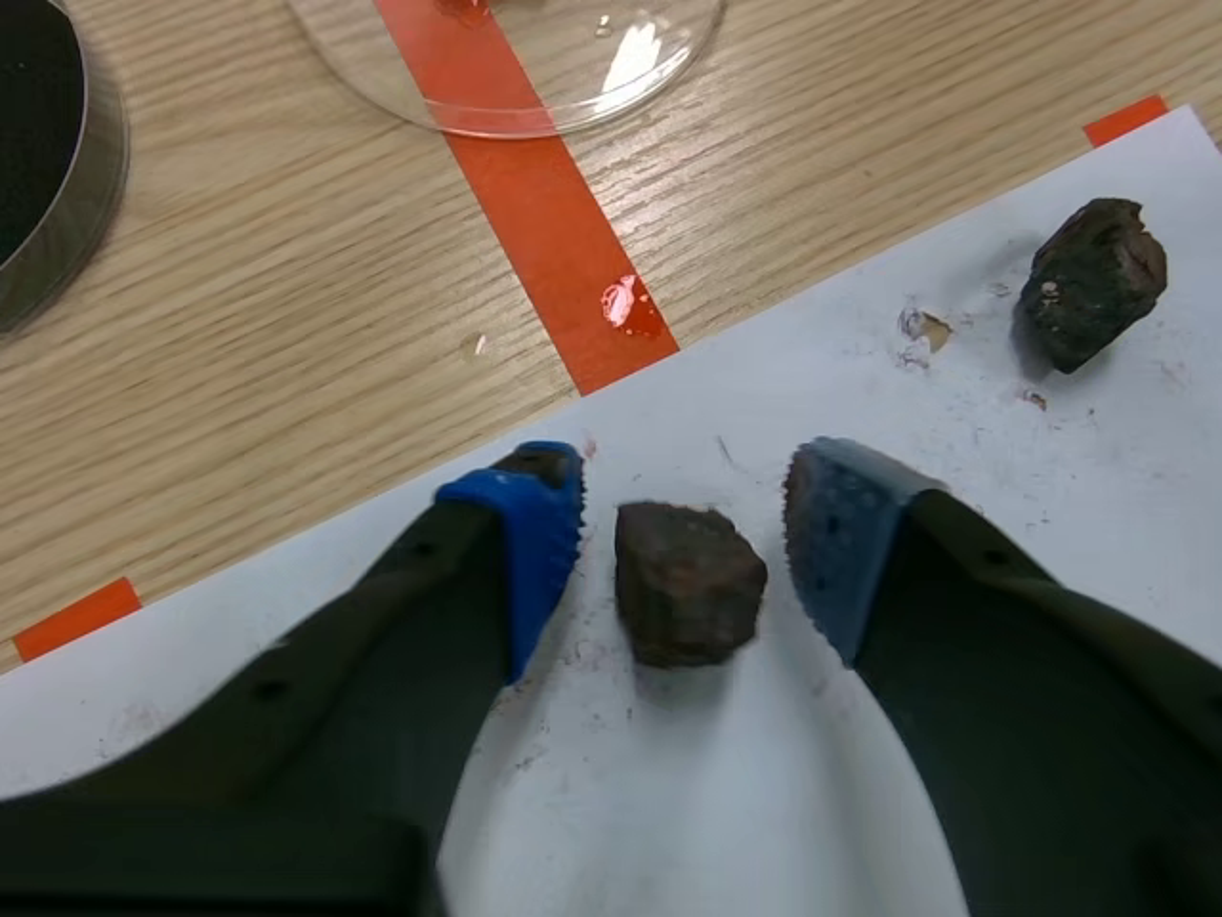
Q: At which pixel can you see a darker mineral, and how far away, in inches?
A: [1089, 283], 4.9 in
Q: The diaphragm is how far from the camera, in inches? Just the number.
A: not found
